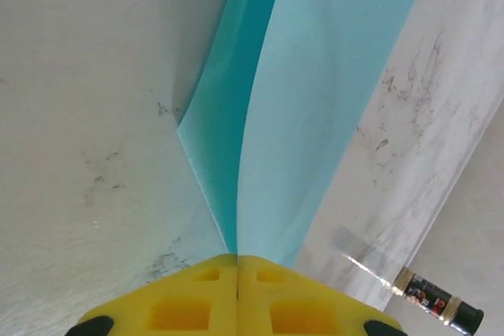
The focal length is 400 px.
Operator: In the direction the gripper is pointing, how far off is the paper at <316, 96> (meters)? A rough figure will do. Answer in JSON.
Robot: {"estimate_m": 0.05}
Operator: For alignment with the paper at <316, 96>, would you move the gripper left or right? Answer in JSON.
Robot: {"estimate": "right"}
